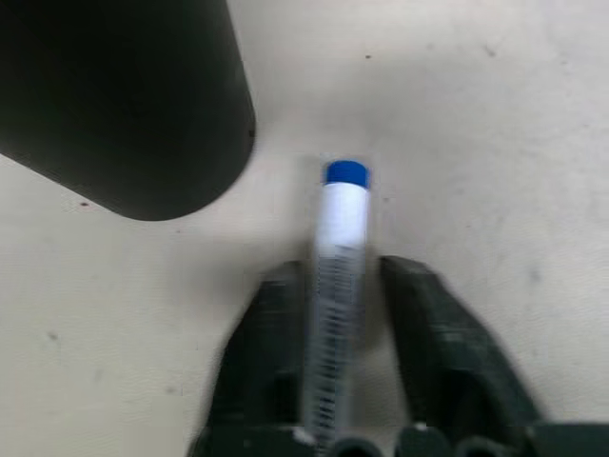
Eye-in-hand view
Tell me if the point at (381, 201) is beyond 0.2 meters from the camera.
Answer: Nope.
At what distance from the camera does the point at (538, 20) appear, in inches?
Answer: About 5.8 inches from the camera.
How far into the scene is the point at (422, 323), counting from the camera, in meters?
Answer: The depth is 0.072 meters.
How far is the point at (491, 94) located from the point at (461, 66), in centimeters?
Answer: Estimated: 1.6 centimeters.
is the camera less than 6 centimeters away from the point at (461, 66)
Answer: Nope.
